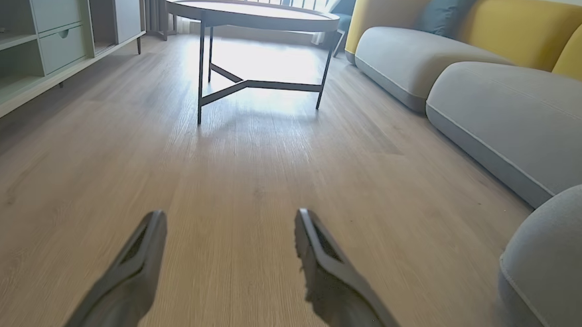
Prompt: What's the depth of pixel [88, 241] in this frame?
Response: About 72.6 cm

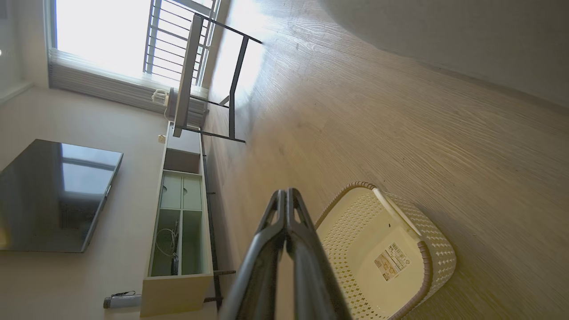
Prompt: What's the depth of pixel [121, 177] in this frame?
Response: About 199.9 cm

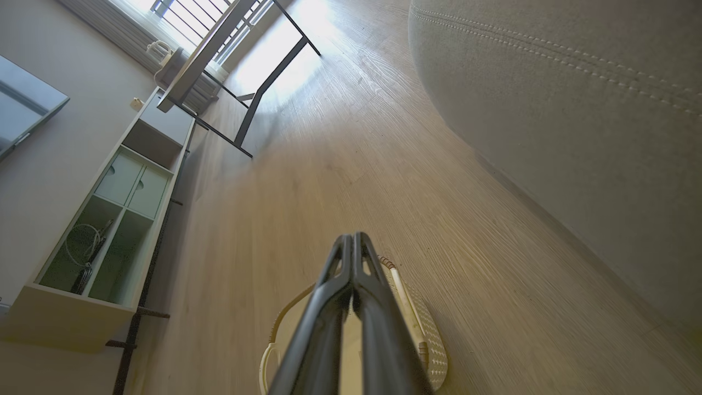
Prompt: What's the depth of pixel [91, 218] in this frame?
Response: About 130.4 cm

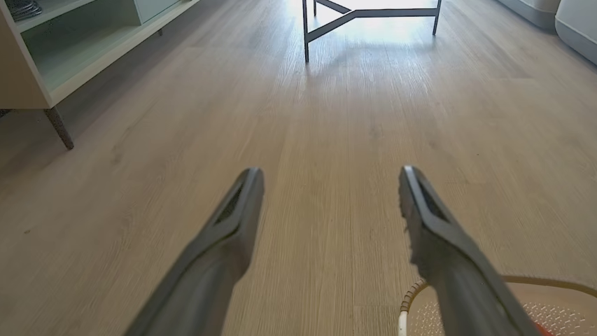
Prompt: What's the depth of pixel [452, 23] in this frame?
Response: About 167.1 cm

